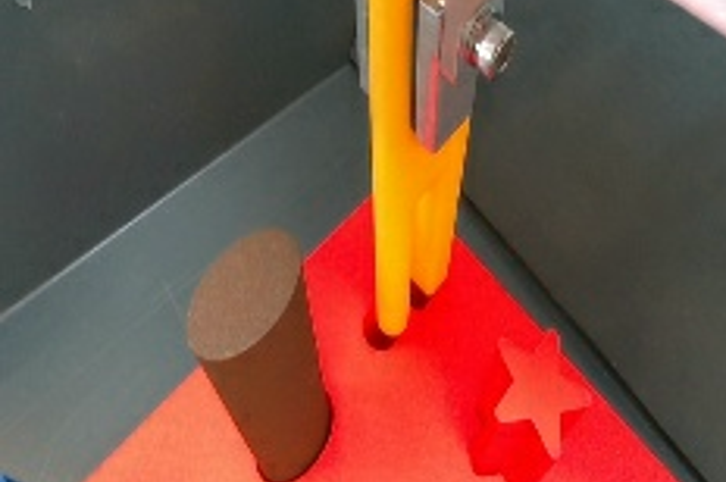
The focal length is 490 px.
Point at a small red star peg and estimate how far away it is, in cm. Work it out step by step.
Location: (527, 405)
Endpoints: (485, 474), (559, 346)
Size in the image = √((559 - 485)² + (474 - 346)²) = 148 px
Physical size ≈ 5.5 cm
Depth = focal length · physical size / size in the image = 490 · 5.5 / 148 = 18.2 cm
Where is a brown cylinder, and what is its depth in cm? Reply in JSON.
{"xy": [251, 330], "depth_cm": 12.6}
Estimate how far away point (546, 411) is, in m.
0.168
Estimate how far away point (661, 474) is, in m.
0.208
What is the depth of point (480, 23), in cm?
12.3
